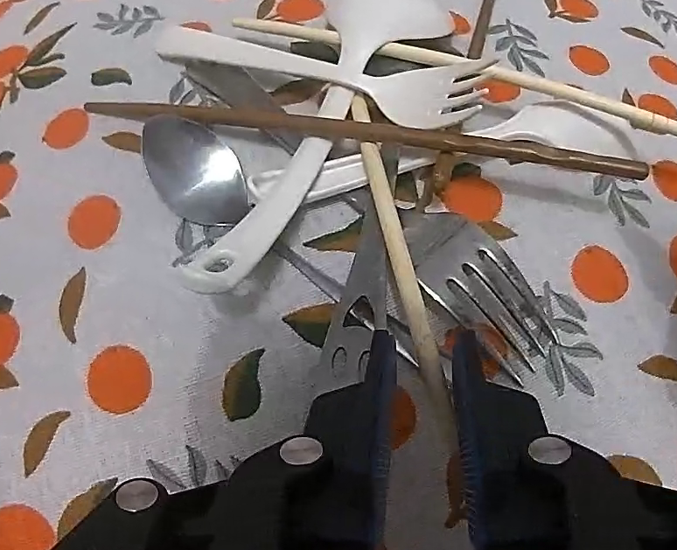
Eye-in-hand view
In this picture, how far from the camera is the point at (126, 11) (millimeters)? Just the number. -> 224
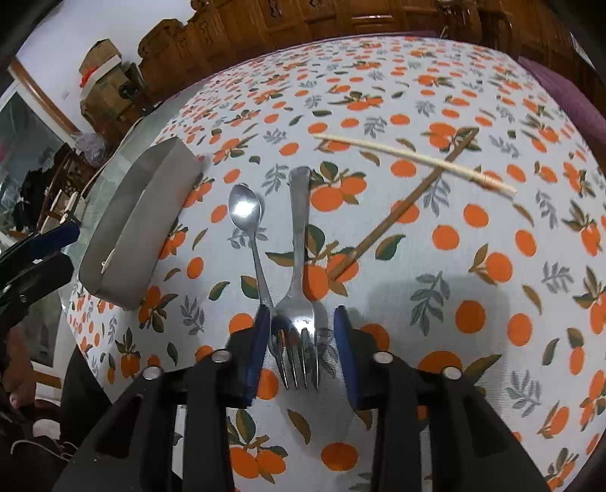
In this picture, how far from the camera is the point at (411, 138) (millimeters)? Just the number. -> 176
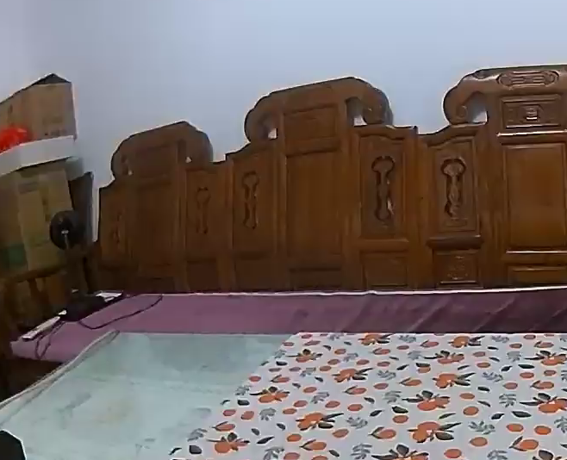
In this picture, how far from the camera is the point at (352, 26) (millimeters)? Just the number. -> 1669
